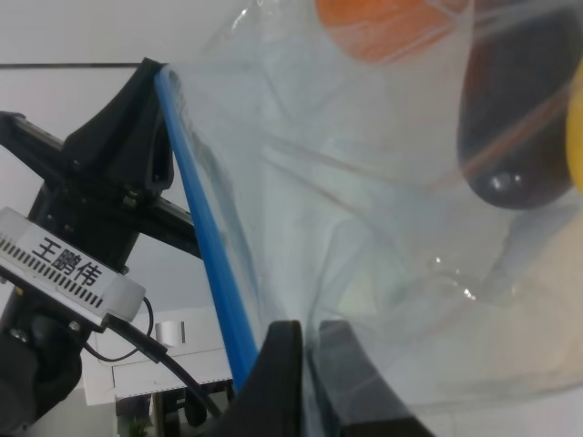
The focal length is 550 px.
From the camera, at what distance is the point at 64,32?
0.73 m

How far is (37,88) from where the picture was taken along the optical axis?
0.75 metres

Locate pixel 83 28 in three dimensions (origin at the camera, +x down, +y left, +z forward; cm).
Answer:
(-25.4, 27.0, 72.8)

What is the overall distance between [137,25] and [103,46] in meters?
0.06

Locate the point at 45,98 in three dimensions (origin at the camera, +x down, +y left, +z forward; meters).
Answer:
(-0.169, 0.335, 0.761)

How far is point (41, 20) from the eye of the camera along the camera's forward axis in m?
0.71

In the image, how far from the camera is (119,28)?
0.73 metres

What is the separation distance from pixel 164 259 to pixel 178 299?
9.4 centimetres

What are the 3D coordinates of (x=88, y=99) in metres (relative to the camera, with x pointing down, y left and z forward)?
(-0.171, 0.280, 0.772)

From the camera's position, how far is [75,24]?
72.2 cm

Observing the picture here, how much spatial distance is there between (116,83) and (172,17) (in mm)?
123

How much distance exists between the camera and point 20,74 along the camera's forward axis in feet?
2.44

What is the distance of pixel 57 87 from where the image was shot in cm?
75.9

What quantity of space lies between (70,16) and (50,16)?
0.03 metres

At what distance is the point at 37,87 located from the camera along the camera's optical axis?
75.4 centimetres

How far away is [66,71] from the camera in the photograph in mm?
752
